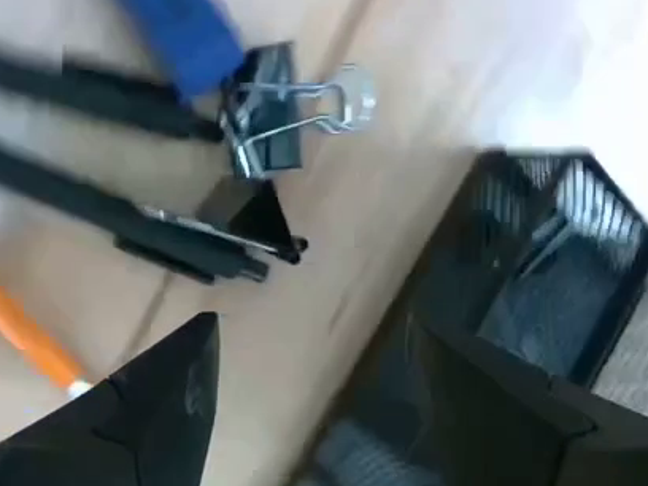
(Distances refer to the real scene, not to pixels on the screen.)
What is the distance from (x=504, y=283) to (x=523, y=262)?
11mm

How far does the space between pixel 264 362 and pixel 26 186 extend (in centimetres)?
8.4

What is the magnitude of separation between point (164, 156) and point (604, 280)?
6.95 inches

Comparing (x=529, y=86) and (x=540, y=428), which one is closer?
(x=540, y=428)

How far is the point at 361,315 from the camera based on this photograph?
17.3cm

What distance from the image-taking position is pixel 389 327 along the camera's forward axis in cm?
17.8

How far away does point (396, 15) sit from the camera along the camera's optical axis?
0.159m

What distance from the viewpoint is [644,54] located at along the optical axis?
0.705 ft

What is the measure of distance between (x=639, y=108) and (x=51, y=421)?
239 millimetres

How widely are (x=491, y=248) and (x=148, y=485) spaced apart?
0.151m

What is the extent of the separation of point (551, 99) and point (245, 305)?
0.444ft

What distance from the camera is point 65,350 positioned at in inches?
5.13

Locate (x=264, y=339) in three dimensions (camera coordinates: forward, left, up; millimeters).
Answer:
(157, 19, -29)

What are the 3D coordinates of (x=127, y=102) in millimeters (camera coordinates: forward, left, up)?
(127, 50, 36)

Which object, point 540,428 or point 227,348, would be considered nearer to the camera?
point 540,428

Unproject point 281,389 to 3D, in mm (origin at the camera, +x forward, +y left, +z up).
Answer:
(163, 14, -47)

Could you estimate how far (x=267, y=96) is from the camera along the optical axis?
140mm

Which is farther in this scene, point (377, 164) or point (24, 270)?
point (377, 164)

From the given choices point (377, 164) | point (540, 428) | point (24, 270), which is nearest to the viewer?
point (540, 428)

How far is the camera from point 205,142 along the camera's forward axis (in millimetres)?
139

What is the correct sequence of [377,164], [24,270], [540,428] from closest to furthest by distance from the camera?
[540,428]
[24,270]
[377,164]

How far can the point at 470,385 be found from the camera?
0.081 meters

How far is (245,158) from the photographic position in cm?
14.1
